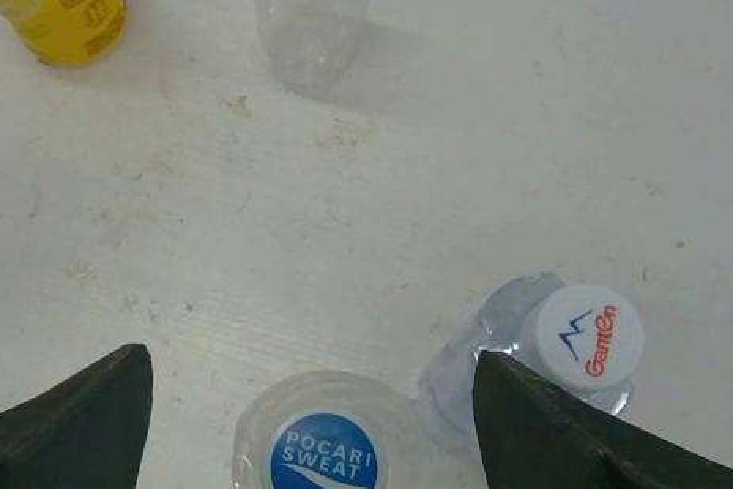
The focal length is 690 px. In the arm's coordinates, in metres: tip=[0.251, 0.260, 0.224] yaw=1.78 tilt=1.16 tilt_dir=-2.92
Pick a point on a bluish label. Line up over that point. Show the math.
Bluish label: at (322, 459)
Where the gripper would land: (322, 428)
Offset right in the image ≈ 0.003 m
Offset up in the image ≈ -0.021 m
Image right, in the arm's axes = (cos(yaw), sin(yaw)) = (cos(1.78), sin(1.78)) = (-0.208, 0.978)
Image up, in the arm's axes = (-sin(yaw), cos(yaw)) = (-0.978, -0.208)
Move = offset right × image right + offset up × image up = 0.003 × (-0.208, 0.978) + (-0.021) × (-0.978, -0.208) = (0.020, 0.007) m
Target = tip + move = (0.251, 0.260) + (0.020, 0.007) = (0.271, 0.267) m
Distance to move = √(0.020² + 0.007²) = 0.021 m
Lined up before the move (within 0.02 m)? 0.021 ≥ 0.02, so no
